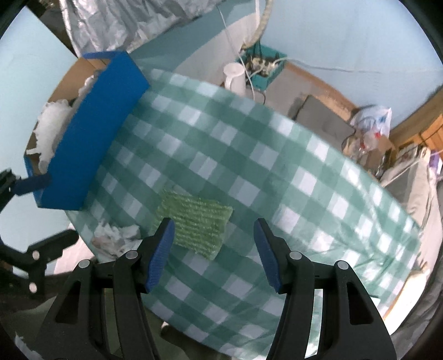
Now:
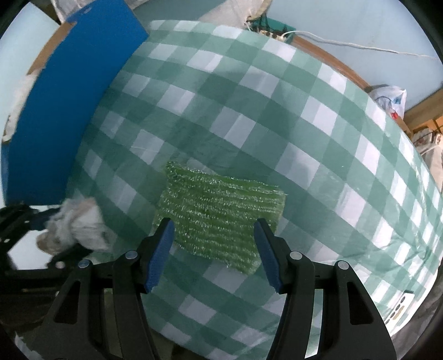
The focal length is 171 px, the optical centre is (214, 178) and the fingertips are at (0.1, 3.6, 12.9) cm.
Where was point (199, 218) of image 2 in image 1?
[180, 221]
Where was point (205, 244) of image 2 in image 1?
[182, 237]
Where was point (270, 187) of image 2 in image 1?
[222, 204]
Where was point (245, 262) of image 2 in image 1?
[207, 250]
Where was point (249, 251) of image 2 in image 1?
[209, 243]
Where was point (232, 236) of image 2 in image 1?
[199, 233]
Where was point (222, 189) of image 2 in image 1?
[193, 204]
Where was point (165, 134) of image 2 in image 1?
[161, 168]
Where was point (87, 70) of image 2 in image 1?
[105, 114]
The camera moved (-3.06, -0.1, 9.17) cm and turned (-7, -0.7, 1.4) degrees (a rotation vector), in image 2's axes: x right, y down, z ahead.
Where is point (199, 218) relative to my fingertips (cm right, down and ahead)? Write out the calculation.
Same point in image 1: (180, 221)
Lens distortion: too large to triangulate
Estimated depth ≈ 13.5 cm
Right of the camera = (x − centre x) × depth ÷ focal length = (199 − 214) × 13.5 ÷ 171 = -1.2 cm
Down from the camera = (y − centre y) × depth ÷ focal length = (218 − 178) × 13.5 ÷ 171 = 3.2 cm
From the fingertips = (right, down, depth) − fingertips = (-1.2, 3.2, 13.5) − (0.1, 3.6, 12.9) = (-1.3, -0.4, 0.6) cm
Between the fingers? maybe
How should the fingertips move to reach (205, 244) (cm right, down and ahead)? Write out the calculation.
Same point in image 1: (182, 237)
Lens distortion: too large to triangulate
Estimated depth ≈ 13.4 cm
Right of the camera ≈ -0.8 cm
Down from the camera ≈ 5.4 cm
From the fingertips = (right, down, depth) − fingertips = (-0.8, 5.4, 13.4) − (0.1, 3.6, 12.9) = (-0.9, 1.8, 0.5) cm
Between the fingers? no
